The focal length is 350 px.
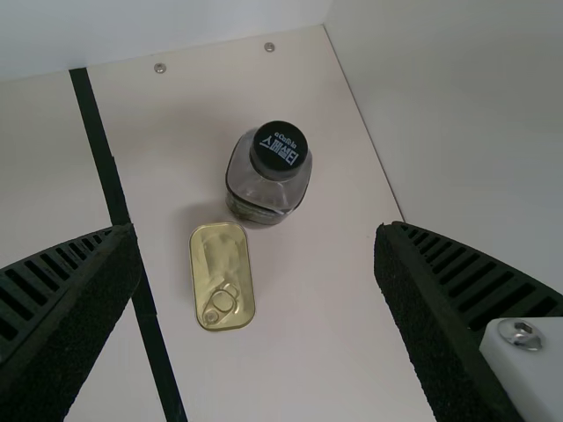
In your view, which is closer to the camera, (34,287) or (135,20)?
(34,287)

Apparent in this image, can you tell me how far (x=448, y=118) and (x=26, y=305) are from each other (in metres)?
0.34

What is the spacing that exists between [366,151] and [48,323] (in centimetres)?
41.0

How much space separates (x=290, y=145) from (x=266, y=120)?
0.20m

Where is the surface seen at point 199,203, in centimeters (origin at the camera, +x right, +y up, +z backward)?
(-9.2, 0.8, -38.5)

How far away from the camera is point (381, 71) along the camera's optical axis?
38.8 cm

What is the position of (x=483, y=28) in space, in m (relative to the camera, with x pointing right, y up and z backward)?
(0.153, 0.138, -0.260)

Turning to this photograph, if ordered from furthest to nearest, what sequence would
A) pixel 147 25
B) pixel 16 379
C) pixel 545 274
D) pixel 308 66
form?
1. pixel 308 66
2. pixel 147 25
3. pixel 545 274
4. pixel 16 379

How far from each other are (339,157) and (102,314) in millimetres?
371

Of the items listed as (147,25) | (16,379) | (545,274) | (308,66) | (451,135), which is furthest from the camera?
(308,66)

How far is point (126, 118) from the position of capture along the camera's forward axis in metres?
0.39

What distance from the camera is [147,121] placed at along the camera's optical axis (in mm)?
395

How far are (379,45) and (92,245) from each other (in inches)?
14.74

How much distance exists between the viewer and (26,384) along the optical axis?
2.38 inches

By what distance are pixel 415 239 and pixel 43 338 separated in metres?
0.09

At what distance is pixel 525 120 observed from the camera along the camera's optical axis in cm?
25.0

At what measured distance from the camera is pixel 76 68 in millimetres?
394

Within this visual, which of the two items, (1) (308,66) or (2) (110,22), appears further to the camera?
(1) (308,66)

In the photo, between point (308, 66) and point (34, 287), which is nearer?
point (34, 287)

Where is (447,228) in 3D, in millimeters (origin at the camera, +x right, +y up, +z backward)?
(174, -19, -362)

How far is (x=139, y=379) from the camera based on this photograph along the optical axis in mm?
335

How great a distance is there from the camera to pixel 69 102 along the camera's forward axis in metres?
0.38

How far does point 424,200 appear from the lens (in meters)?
0.38
